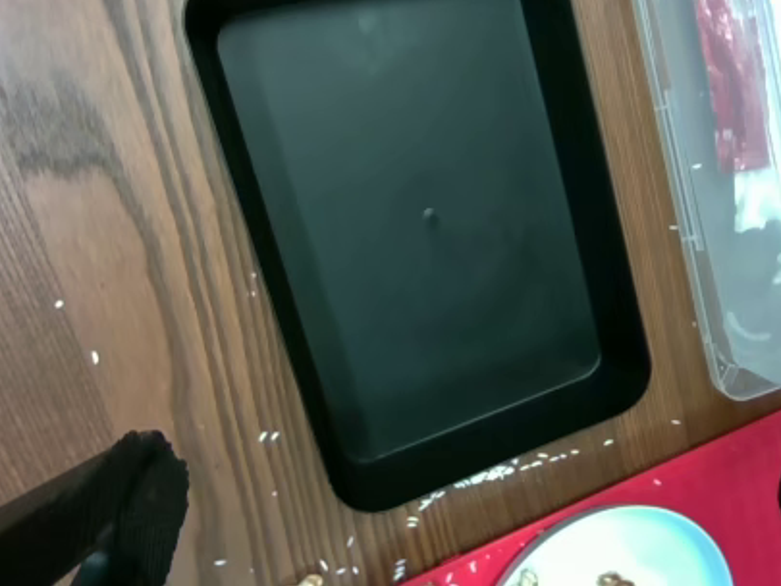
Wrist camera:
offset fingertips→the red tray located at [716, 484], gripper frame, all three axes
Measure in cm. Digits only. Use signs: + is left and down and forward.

(-16.0, +26.3, +24.0)

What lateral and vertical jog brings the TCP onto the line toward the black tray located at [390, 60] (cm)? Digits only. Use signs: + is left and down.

(+5.0, -1.2)

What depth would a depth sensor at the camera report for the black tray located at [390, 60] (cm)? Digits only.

33.9

